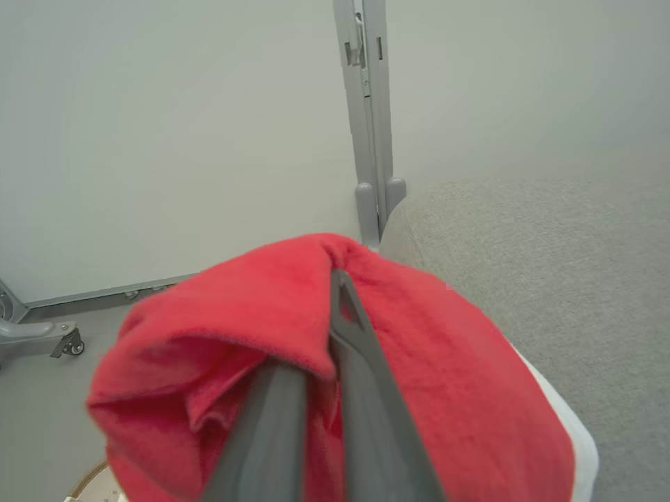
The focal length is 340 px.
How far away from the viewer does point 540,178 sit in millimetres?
399

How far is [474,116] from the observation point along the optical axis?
26.69 inches

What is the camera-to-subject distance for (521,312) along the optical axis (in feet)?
0.883

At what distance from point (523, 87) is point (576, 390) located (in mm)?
619

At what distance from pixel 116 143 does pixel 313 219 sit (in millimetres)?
433

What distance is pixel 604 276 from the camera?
271 mm

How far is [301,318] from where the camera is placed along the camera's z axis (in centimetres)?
8.0

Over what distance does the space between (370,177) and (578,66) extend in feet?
1.387

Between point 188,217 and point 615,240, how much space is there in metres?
0.733

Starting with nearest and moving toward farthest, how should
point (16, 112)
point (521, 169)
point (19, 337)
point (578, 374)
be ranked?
point (578, 374) < point (521, 169) < point (16, 112) < point (19, 337)

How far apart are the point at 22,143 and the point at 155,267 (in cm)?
37.0

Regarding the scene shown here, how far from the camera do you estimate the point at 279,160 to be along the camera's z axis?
27.47 inches

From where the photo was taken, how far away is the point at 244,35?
0.567 meters

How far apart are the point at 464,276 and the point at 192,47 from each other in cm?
57.8

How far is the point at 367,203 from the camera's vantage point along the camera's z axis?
2.485ft

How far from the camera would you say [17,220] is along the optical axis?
2.363 feet

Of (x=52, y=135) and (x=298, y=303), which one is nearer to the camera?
(x=298, y=303)

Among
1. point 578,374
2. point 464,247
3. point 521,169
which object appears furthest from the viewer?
point 521,169

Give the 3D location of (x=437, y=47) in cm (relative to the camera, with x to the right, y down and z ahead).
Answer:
(17.8, -35.6, 60.3)

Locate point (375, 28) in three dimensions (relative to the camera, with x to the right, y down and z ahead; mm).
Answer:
(69, -379, 581)

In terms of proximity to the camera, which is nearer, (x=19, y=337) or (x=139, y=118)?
(x=139, y=118)

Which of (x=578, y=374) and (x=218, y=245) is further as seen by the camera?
(x=218, y=245)

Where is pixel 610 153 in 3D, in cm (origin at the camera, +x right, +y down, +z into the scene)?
(31.9, -11.3, 40.9)
